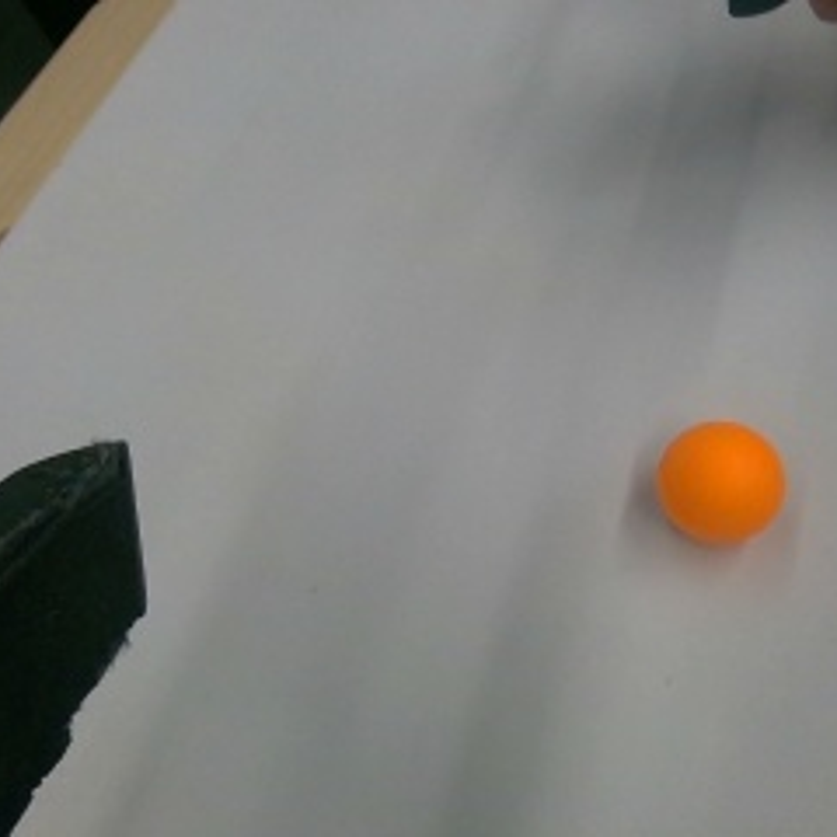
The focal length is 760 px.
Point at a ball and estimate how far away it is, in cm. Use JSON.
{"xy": [720, 483], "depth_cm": 23.9}
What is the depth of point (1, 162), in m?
0.470
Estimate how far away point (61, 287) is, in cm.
38.3
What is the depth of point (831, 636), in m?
0.243
